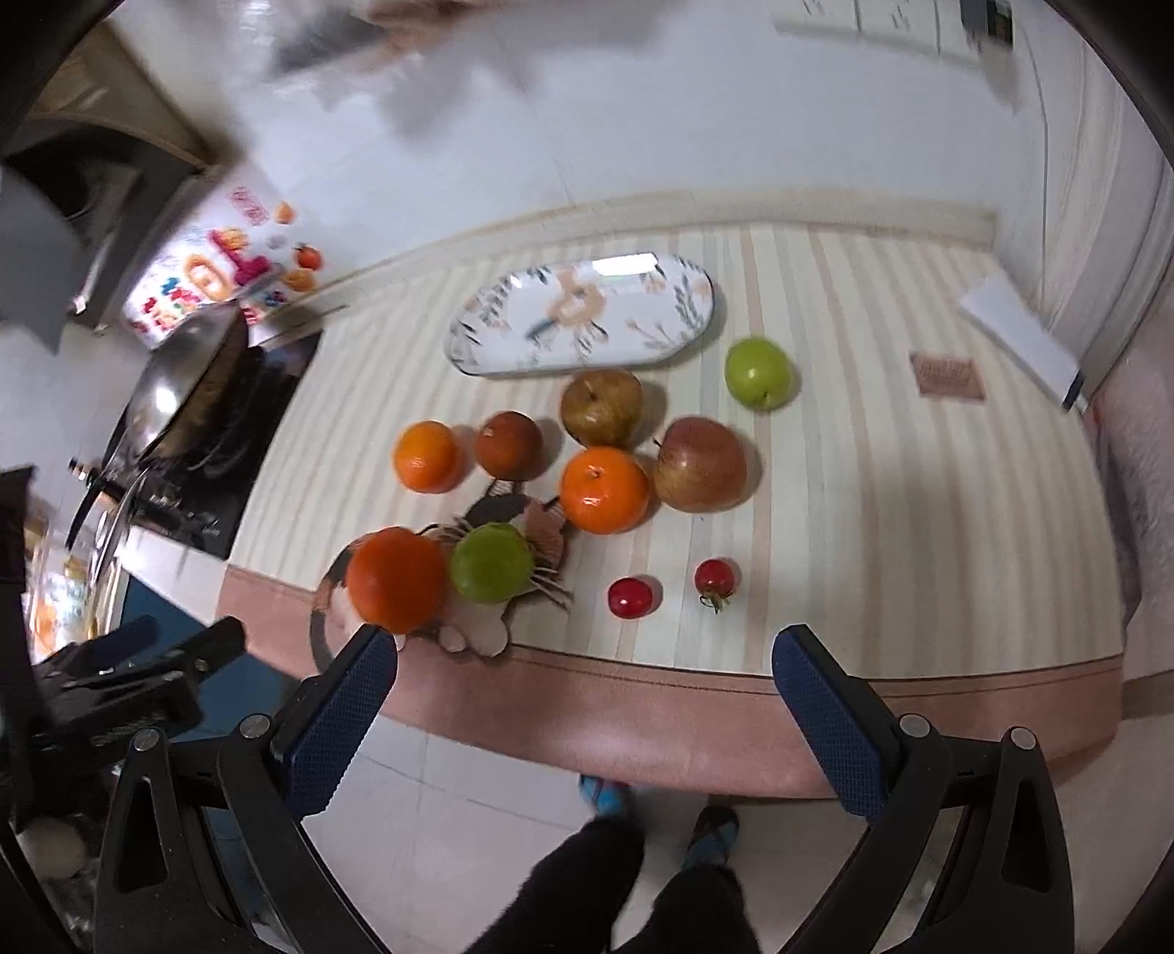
Q1. Turn the photo upside down with a half-turn. Is the green fruit seen at (491, 564) then to the right or left of the small card seen at (939, 376)?
A1. Right

Q2. If a marble started at the small card seen at (939, 376) and rolled straight toward the left edge of the photo, would it cross the photo's centre line?
A2. Yes

